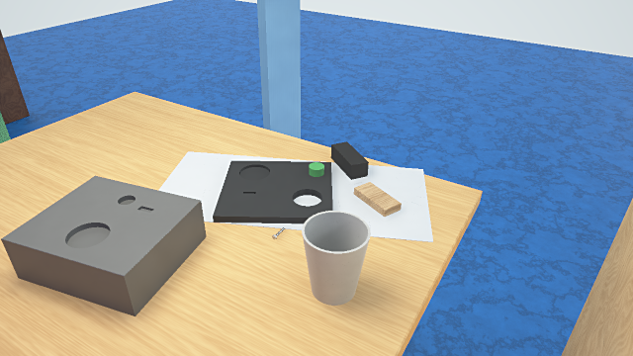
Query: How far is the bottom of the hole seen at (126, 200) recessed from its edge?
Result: 0.8 centimeters
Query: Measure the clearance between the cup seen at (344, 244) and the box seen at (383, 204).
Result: 14.5 centimeters
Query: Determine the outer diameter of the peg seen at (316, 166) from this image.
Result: 2.7 centimeters
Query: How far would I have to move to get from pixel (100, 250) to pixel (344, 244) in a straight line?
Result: 30.1 centimeters
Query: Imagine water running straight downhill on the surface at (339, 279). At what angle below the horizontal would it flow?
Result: 82°
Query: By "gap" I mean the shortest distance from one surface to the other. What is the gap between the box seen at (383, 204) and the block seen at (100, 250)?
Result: 25.6 centimeters
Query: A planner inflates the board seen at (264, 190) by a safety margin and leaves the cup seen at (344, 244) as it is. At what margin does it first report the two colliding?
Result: 10.4 centimeters
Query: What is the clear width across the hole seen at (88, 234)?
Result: 5.2 centimeters
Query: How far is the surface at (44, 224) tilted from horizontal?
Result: 0°
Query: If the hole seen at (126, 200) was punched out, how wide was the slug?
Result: 2.4 centimeters
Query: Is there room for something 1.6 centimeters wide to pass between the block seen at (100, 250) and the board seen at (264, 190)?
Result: yes
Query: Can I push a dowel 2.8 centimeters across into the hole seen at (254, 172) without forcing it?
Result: yes
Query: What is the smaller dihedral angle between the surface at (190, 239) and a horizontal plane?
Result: 90°
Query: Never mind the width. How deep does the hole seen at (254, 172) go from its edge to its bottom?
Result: 0.5 centimeters
